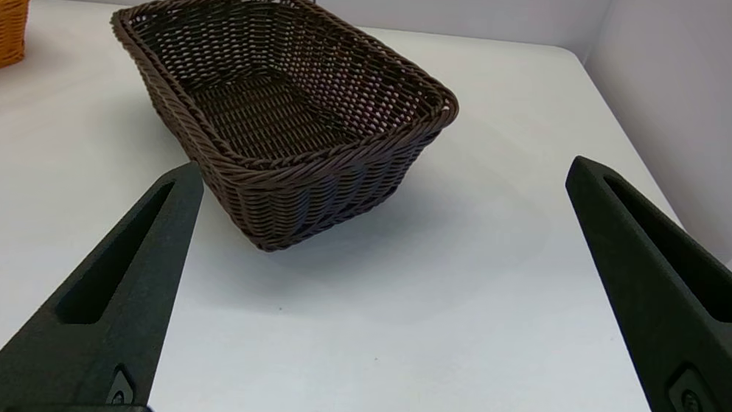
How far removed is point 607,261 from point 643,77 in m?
0.641

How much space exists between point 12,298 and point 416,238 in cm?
33.9

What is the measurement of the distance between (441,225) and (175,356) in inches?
10.28

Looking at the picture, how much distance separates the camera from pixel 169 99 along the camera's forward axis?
400mm

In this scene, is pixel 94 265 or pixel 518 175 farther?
pixel 518 175

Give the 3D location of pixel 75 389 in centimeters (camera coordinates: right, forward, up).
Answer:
(-3.9, 6.2, -2.5)

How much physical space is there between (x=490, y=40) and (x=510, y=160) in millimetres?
336

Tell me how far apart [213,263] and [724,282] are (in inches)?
14.64

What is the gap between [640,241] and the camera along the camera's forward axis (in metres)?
0.097

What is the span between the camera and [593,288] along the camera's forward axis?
423mm

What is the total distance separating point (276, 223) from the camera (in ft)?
1.273

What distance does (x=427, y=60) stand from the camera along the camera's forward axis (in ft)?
2.388

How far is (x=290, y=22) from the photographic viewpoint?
0.585 metres

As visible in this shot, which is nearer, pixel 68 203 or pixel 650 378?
pixel 650 378

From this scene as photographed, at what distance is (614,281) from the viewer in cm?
10.7

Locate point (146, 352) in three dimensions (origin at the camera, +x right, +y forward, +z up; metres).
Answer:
(-0.039, 0.084, -0.026)

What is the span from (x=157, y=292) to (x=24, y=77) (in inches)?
27.04

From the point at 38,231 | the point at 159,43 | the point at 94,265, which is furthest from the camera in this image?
the point at 159,43

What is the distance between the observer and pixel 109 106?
566 mm

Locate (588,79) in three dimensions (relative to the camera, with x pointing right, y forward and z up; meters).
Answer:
(0.331, 0.721, 0.190)

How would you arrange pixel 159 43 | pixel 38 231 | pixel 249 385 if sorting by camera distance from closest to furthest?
1. pixel 249 385
2. pixel 38 231
3. pixel 159 43

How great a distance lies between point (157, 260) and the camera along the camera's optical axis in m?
0.089

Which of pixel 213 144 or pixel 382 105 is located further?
pixel 382 105
